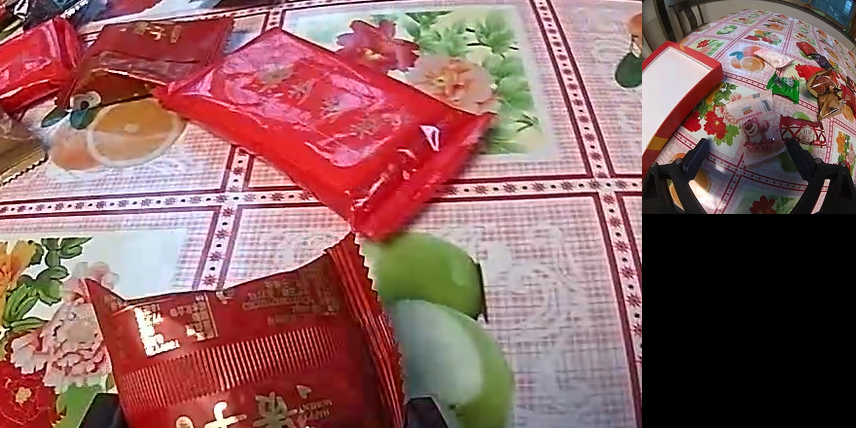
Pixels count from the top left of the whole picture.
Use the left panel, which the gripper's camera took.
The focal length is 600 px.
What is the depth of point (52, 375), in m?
0.148
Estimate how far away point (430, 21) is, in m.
0.211
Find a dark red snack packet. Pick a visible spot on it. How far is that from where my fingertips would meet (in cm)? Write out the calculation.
Where the fingertips would meet: at (264, 415), depth ≈ 12.9 cm
Dark red snack packet: at (256, 384), depth ≈ 10.5 cm
Ahead = object depth − fingertip depth = 10.5 − 12.9 = -2.4 cm
Right of the fingertips ≈ -0.2 cm
Down from the fingertips ≈ -1.3 cm
Total distance = √(ahead² + right² + down²) = √((-2.4)² + (-0.2)² + (-1.3)²) = 2.7 cm
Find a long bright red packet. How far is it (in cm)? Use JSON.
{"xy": [334, 125], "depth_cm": 17.9}
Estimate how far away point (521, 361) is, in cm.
12.7
